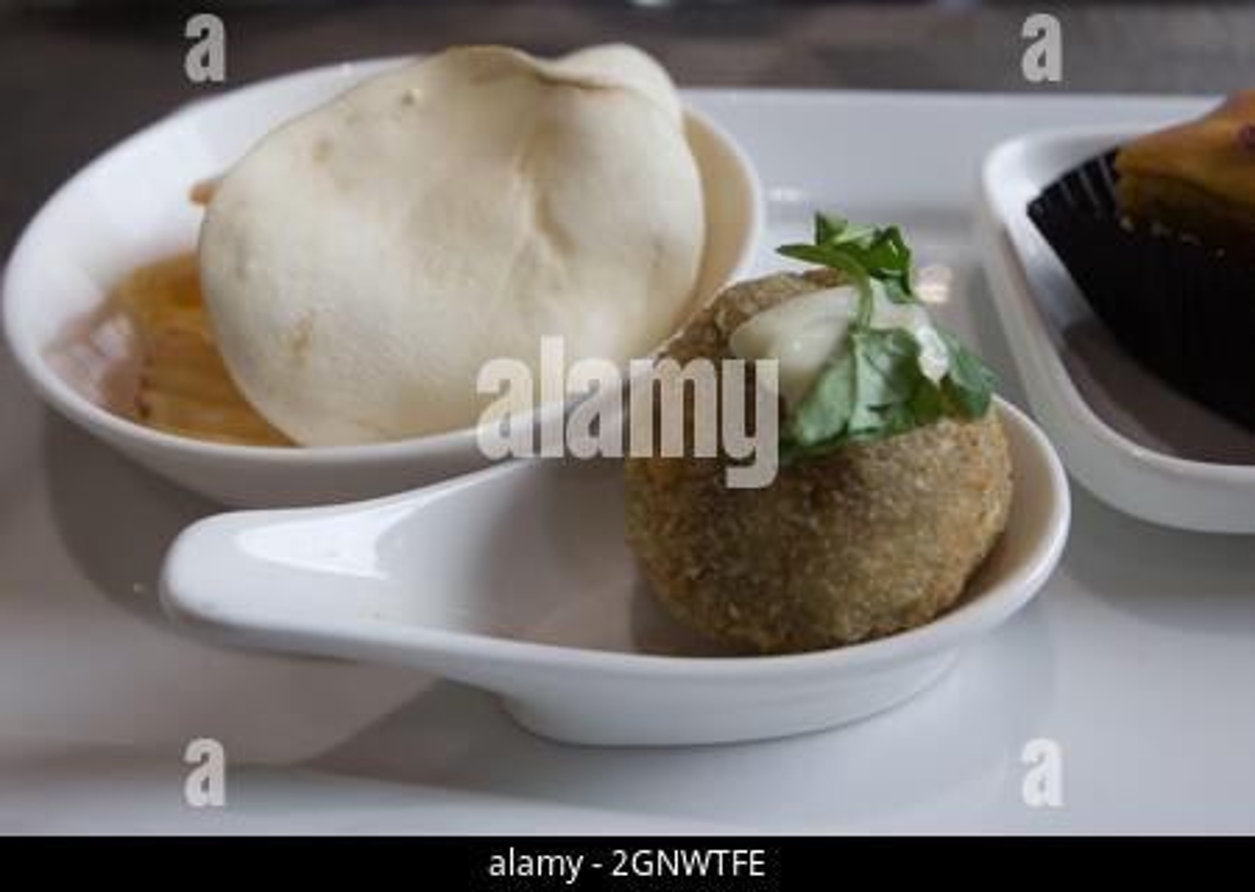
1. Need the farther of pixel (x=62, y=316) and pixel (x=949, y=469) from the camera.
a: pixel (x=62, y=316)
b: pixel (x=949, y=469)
a
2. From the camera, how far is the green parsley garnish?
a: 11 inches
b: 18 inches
a
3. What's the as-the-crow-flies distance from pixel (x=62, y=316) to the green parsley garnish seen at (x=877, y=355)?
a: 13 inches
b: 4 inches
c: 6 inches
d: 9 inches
c
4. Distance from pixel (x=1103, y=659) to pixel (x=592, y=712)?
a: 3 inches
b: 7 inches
a
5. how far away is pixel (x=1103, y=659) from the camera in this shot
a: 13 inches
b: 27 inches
a
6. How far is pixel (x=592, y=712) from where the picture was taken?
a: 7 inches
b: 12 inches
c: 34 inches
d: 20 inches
b
